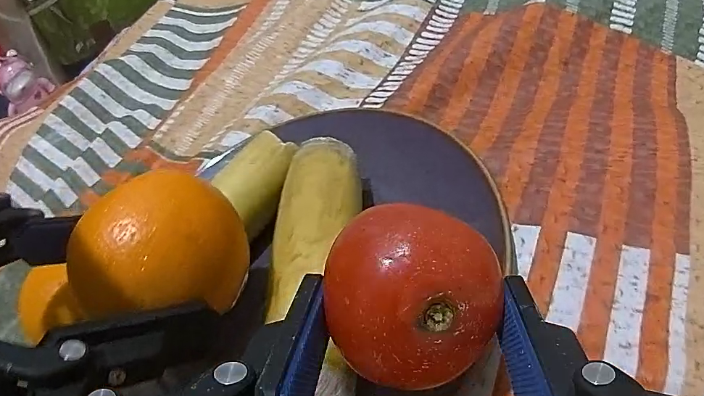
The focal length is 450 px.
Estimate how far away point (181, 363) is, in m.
0.108
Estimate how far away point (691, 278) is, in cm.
15.3
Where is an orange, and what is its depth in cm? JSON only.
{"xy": [159, 240], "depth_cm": 11.5}
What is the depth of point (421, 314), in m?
0.094
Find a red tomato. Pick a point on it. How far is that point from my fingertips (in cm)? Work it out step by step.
Where the fingertips would meet: pixel (413, 303), depth ≈ 12.9 cm
Red tomato: pixel (416, 294), depth ≈ 9.5 cm
Forward = object depth - fingertip depth = 9.5 - 12.9 = -3.4 cm
Right of the fingertips ≈ 0.0 cm
Down from the fingertips ≈ -1.2 cm
Total distance = √(forward² + right² + down²) = √((-3.4)² + 0.0² + (-1.2)²) = 3.6 cm
